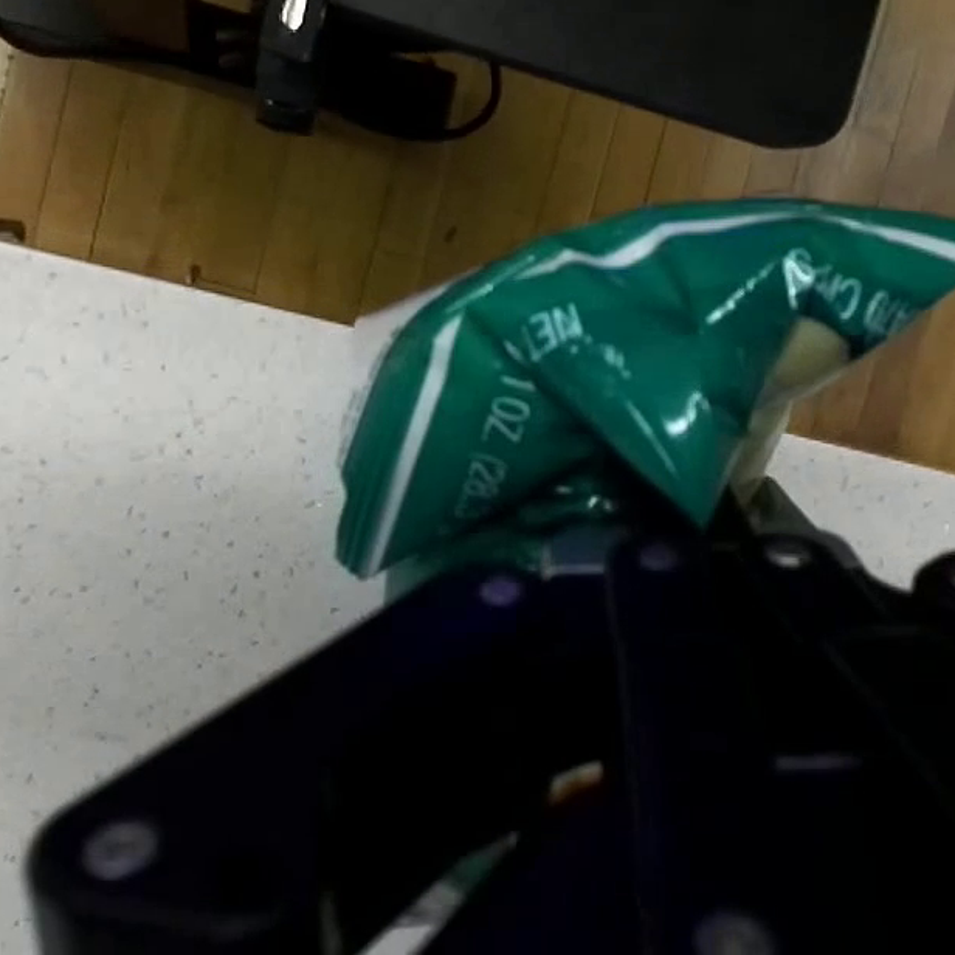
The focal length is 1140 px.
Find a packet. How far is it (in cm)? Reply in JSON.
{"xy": [630, 360], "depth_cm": 13.4}
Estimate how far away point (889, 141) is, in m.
1.293
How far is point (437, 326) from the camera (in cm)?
14.2
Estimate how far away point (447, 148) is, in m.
1.187
